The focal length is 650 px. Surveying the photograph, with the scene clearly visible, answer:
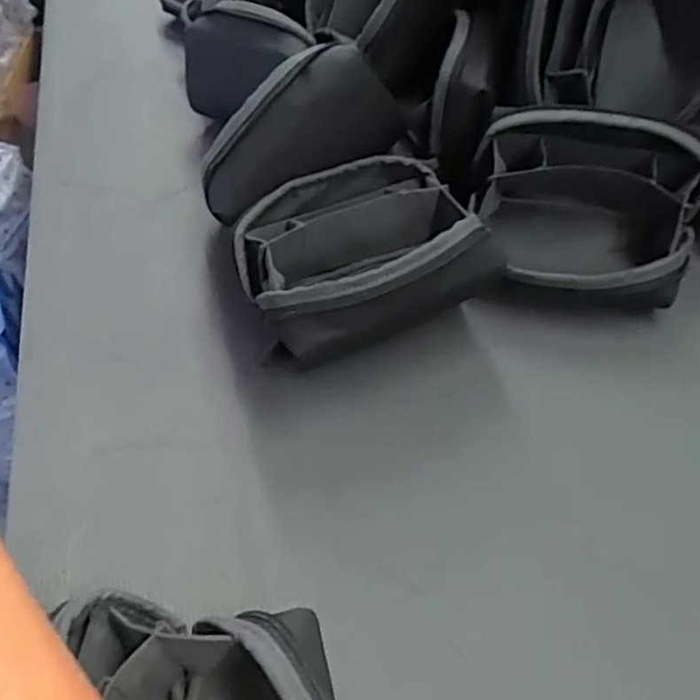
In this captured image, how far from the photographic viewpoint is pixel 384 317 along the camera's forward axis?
431mm

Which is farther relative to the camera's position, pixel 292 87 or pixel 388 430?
pixel 388 430

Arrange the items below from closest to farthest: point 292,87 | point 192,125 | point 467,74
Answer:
point 292,87
point 467,74
point 192,125

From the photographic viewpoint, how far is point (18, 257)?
1.230 metres

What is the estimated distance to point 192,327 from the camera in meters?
0.534

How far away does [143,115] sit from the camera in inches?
37.19

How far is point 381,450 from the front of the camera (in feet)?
1.753

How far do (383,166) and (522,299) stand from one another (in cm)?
14.7

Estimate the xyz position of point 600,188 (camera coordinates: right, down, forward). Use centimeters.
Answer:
(19.4, -12.5, 51.0)

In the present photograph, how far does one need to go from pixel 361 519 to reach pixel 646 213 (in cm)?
33.2

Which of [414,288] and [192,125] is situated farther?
[192,125]

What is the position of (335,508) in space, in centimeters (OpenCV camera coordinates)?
(-1.2, 12.9, 53.4)

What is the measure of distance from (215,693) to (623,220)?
446 millimetres

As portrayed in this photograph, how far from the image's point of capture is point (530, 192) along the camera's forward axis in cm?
52.1

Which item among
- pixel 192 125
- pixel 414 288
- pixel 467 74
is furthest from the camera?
pixel 192 125

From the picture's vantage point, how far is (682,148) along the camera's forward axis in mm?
472

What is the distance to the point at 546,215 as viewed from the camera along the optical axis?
539 mm

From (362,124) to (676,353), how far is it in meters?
0.289

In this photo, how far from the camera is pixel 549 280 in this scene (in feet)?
1.550

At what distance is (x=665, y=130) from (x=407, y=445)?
0.977ft

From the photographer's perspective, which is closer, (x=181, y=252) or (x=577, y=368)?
(x=577, y=368)

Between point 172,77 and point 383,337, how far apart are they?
23.77 inches

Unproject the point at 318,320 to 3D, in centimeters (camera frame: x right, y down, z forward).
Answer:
(-1.9, -1.8, 40.1)
